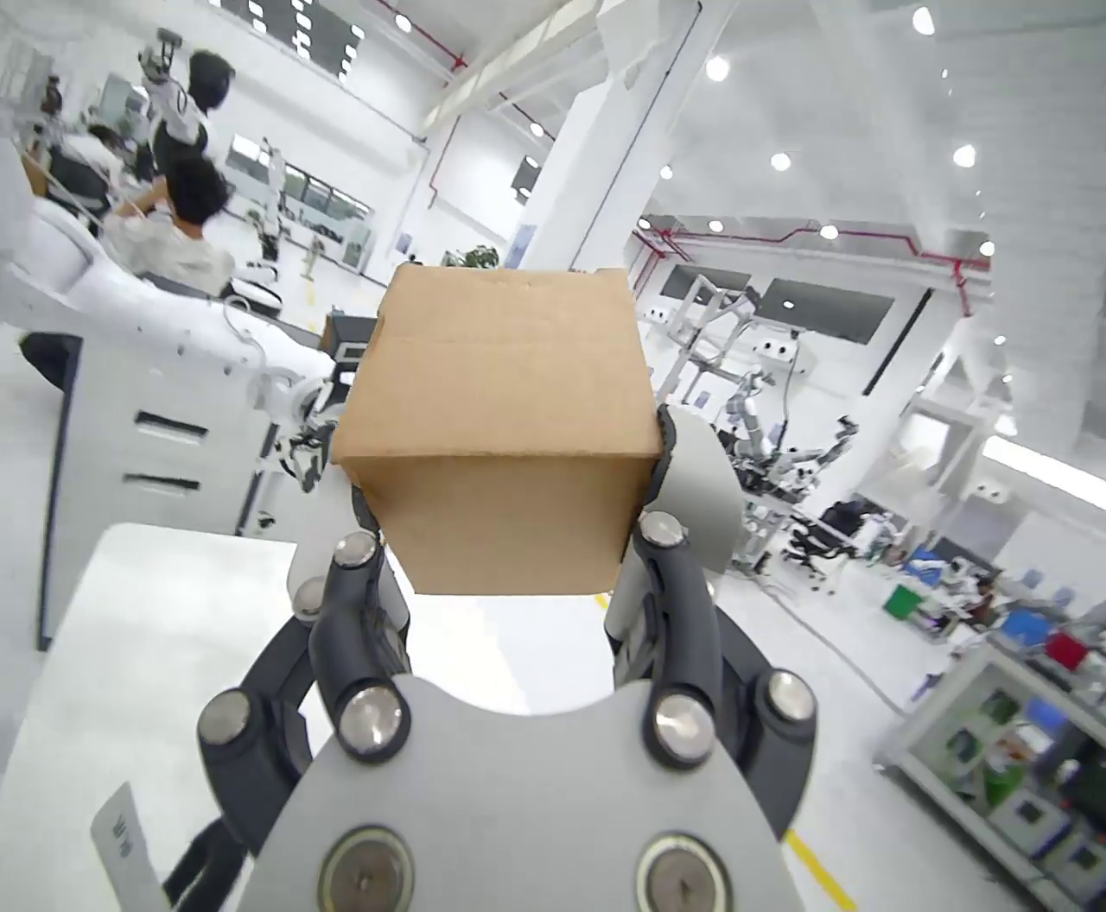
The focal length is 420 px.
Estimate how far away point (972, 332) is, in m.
5.58
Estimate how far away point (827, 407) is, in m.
6.24
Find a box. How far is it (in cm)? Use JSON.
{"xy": [497, 435], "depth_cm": 9.9}
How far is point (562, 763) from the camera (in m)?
0.06
